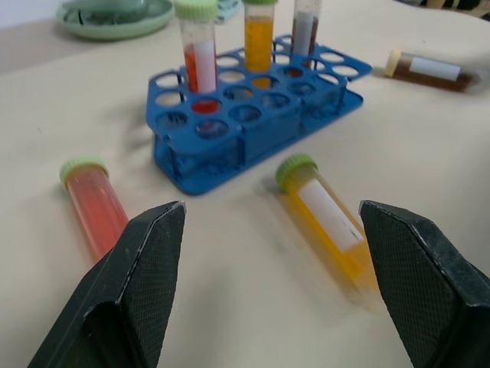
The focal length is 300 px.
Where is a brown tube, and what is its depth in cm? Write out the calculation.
Location: (406, 67)
Edges: (388, 62), (475, 84)
Size in the image = √((475 - 388)² + (84 - 62)²) = 90 px
True size ≈ 10.8 cm
Depth = focal length · true size / size in the image = 300 · 10.8 / 90 = 36.0 cm
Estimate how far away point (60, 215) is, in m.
0.226
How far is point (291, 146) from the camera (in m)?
0.298
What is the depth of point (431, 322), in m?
0.065
